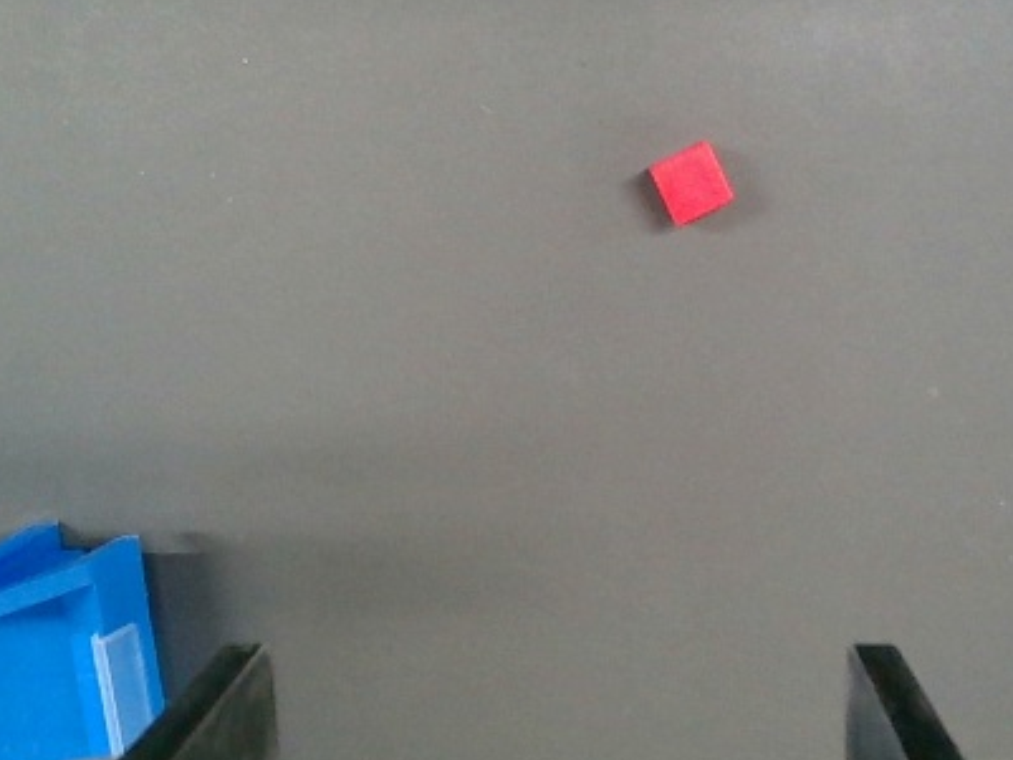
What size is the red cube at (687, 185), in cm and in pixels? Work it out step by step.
Real span ≈ 3.8 cm
Endpoints: (660, 200), (721, 169)
Span in the image = √((721 − 660)² + (200 − 169)²) = 68 px
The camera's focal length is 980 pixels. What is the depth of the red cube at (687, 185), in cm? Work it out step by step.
Depth = focal length × real span ÷ span in the image = 980 × 3.8 ÷ 68 = 54.8 cm
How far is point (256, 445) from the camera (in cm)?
61.1
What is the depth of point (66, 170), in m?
0.581
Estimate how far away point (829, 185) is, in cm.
57.3
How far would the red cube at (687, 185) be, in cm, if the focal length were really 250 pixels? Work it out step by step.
Depth = focal length × real span ÷ span in the image = 250 × 3.8 ÷ 68 = 14.0 cm
